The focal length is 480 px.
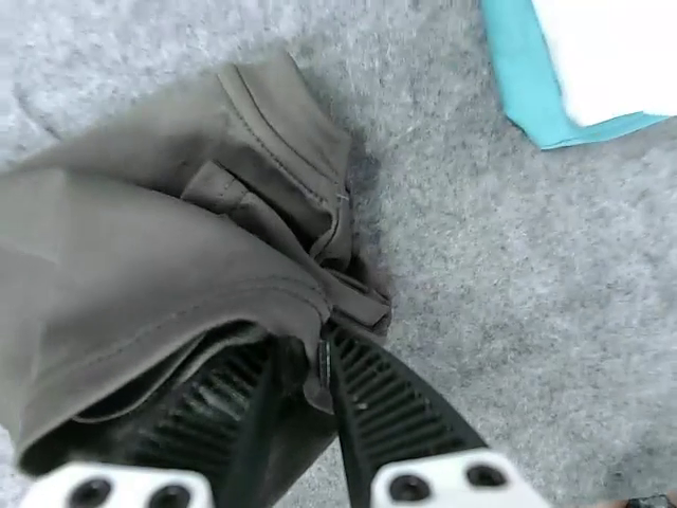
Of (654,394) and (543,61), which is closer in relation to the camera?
(543,61)

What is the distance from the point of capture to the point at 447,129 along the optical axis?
8.05 inches

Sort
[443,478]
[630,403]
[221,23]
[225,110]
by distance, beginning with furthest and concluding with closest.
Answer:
[630,403]
[221,23]
[225,110]
[443,478]

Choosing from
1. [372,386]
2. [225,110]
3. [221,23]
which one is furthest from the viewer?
[221,23]

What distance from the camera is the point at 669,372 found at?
230 millimetres

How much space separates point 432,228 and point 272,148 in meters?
0.09

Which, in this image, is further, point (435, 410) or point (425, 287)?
point (425, 287)

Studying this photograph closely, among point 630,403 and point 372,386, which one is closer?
point 372,386

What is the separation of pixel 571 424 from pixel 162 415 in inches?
8.38

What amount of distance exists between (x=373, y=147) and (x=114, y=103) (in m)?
0.11

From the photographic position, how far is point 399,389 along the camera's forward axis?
0.10 meters

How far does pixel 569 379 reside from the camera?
227 mm

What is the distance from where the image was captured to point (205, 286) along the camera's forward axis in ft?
0.43

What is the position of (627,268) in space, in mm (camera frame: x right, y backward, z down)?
(138, -220, 9)

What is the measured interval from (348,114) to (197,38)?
0.222 feet

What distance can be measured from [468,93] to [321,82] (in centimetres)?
6.2

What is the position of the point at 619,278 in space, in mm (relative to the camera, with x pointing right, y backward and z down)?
(134, -220, 14)

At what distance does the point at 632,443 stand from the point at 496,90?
183 mm

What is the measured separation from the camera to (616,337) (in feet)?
0.74

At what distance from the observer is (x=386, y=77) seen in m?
0.20

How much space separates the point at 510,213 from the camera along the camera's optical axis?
0.21m

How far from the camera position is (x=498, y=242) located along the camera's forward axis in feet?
0.70

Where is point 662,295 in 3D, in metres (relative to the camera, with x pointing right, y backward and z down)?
(0.156, -0.223, 0.022)
